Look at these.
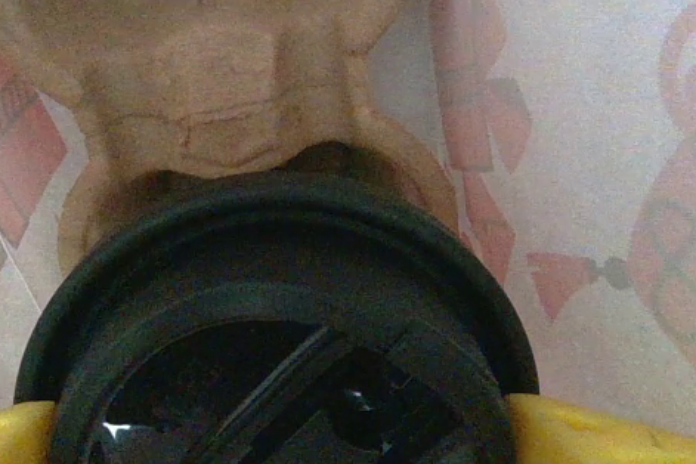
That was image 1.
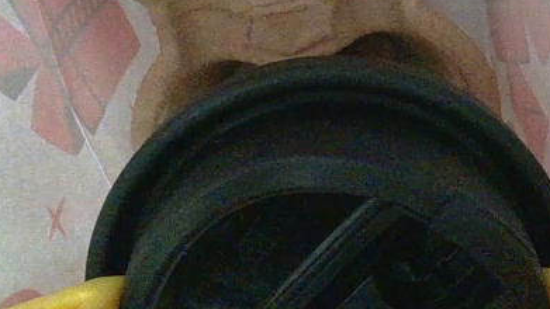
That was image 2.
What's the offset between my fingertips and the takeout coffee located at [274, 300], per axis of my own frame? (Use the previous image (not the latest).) Left: 0.0 inches, then up: 1.2 inches, then back: 0.3 inches.
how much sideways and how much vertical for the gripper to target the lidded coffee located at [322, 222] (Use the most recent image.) Left: 0.0 inches, then up: 0.9 inches.
